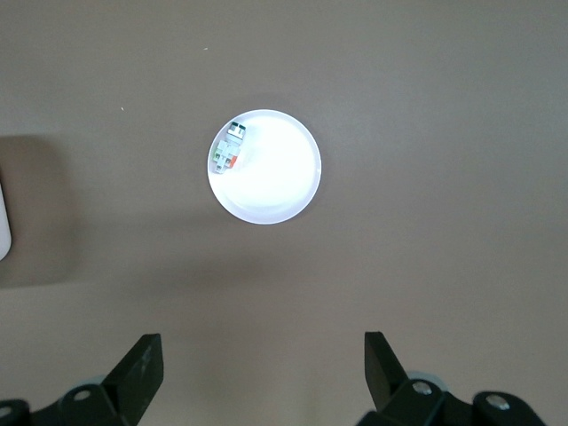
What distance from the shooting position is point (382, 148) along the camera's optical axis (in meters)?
0.57

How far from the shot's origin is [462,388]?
0.63m

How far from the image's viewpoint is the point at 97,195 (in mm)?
581

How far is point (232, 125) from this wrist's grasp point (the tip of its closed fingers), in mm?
428

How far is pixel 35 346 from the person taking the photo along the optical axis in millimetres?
616

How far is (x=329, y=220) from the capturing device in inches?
23.17

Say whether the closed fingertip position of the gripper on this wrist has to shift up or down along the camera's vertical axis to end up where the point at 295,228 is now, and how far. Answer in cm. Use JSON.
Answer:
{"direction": "up", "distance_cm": 3.6}

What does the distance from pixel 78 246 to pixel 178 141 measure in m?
0.26

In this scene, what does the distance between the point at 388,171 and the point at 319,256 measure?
18.4cm

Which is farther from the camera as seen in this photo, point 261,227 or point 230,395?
point 230,395

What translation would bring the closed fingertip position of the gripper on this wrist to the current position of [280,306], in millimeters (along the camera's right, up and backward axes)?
(2, -104, -445)

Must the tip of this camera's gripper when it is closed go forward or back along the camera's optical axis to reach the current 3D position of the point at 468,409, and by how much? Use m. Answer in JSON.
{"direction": "back", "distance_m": 0.064}

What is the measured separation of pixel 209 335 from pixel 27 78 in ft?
1.72

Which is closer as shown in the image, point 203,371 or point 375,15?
point 375,15

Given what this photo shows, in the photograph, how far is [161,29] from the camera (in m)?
0.55

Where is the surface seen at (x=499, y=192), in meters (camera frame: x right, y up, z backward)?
(0.365, 0.038, -0.583)

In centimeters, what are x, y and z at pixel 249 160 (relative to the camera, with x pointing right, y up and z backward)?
(-6.0, 9.0, -57.1)

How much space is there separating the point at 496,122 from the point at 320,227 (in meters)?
0.34

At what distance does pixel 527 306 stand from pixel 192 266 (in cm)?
60.3

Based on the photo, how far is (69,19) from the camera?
0.54 m

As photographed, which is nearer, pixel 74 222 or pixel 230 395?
pixel 74 222

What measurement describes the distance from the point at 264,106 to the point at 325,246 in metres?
0.26

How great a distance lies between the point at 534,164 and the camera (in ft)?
1.89

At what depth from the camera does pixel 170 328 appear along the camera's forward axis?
613 millimetres

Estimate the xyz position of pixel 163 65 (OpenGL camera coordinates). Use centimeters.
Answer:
(-19.8, 24.2, -55.3)
